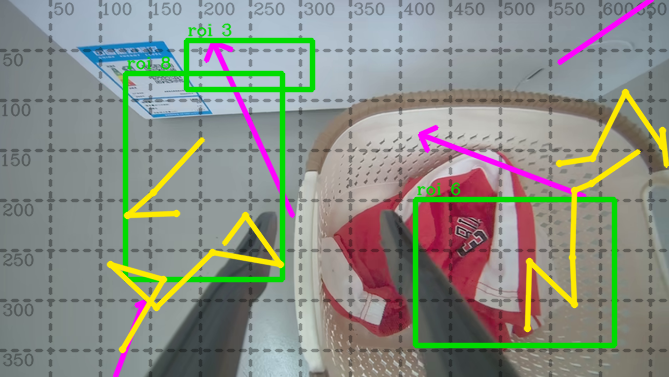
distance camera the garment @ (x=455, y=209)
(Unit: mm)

267

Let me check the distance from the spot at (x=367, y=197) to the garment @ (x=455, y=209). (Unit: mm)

94

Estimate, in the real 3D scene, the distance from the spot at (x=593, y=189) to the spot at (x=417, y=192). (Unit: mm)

169

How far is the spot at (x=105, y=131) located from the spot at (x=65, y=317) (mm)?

216

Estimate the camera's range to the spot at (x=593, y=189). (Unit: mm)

239

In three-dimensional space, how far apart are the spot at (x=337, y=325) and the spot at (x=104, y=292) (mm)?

263

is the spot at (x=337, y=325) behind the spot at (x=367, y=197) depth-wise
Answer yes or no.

no

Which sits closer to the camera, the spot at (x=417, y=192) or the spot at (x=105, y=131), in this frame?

spot at (x=417, y=192)

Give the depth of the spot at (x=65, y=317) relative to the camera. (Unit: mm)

268

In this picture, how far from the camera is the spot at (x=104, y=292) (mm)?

280

